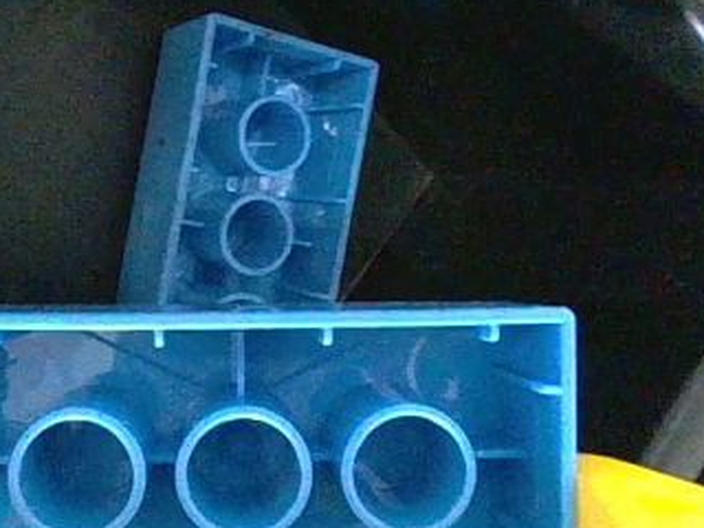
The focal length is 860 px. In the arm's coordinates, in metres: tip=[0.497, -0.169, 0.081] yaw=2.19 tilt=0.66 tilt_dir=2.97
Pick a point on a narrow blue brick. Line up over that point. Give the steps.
Narrow blue brick: pixel (251, 159)
Going straight down, the gripper lands at: (245, 500)
Gap right in the picture ≈ 0.023 m
Gap up in the picture ≈ 0.038 m
Picture right, in the arm's axes = (cos(yaw), sin(yaw)) = (cos(2.19), sin(2.19)) = (-0.580, 0.814)
Picture up, in the arm's axes = (-sin(yaw), cos(yaw)) = (-0.814, -0.580)
Move = gap right × picture right + gap up × picture up = 0.023 × (-0.580, 0.814) + 0.038 × (-0.814, -0.580) = (-0.044, -0.003) m
Target = tip + move = (0.497, -0.169) + (-0.044, -0.003) = (0.453, -0.172) m
Distance to move = √((-0.044)² + (-0.003)²) = 0.044 m
Lined up to begin with (within 0.02 m)? 0.044 ≥ 0.02, so no
